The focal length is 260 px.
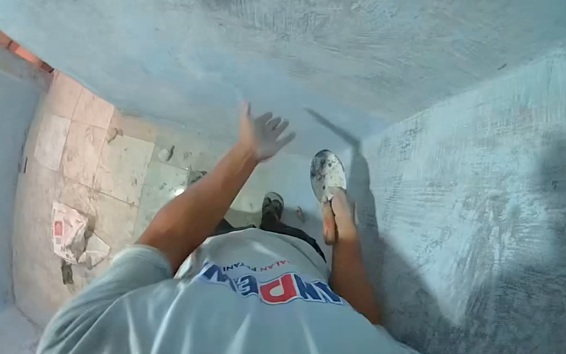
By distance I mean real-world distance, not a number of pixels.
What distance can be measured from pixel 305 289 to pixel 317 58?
404mm

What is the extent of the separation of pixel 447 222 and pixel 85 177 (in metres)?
1.74

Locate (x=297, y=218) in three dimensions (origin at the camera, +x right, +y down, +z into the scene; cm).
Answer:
(7.7, 21.8, 137.5)

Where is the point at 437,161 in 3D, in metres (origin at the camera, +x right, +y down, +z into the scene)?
(0.291, -0.030, 0.429)

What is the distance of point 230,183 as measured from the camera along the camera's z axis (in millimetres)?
454

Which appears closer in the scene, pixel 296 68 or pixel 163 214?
pixel 163 214

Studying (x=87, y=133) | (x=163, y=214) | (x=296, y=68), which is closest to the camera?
(x=163, y=214)

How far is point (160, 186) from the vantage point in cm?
136.9

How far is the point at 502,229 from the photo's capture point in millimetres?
240

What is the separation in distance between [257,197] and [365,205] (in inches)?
30.15

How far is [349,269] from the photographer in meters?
0.51

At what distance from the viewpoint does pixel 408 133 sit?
0.57 meters

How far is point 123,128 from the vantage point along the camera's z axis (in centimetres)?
133.8

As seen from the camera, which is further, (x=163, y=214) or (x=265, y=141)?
(x=265, y=141)

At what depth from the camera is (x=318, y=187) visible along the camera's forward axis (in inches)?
27.61

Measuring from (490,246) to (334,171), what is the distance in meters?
0.45

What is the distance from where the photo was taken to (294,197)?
141.3 centimetres

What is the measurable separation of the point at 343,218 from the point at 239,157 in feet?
0.87

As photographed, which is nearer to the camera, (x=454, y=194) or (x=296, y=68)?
(x=454, y=194)

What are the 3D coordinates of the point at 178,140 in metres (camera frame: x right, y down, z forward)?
(-0.589, -0.208, 1.385)

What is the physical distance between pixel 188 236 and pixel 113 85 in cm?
85.9

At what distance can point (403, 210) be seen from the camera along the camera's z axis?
518 mm

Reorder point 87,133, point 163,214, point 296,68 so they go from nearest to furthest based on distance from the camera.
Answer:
point 163,214 < point 296,68 < point 87,133
